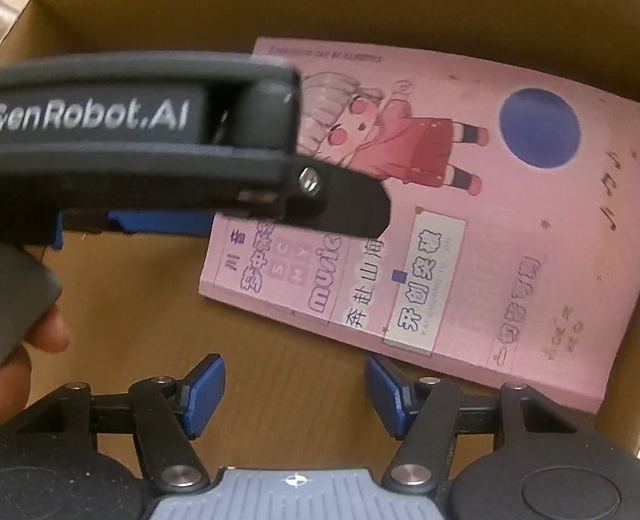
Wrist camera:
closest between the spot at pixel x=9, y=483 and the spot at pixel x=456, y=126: the spot at pixel x=9, y=483
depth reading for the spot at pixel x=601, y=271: 0.125 m
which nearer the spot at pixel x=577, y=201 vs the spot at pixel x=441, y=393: the spot at pixel x=441, y=393
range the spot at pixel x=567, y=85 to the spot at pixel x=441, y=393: 0.142 m
